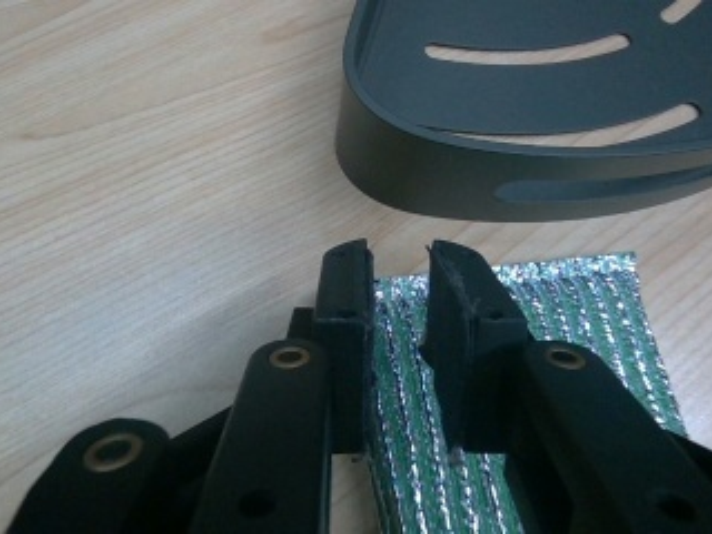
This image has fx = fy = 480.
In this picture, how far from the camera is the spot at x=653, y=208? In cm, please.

17.2 centimeters

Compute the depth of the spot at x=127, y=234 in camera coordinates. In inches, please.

6.0 inches

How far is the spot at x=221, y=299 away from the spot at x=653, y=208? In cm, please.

15.3 centimeters

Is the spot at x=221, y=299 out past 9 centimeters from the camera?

yes

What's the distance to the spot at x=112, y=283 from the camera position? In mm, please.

146 millimeters

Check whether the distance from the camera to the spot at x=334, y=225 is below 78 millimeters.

no

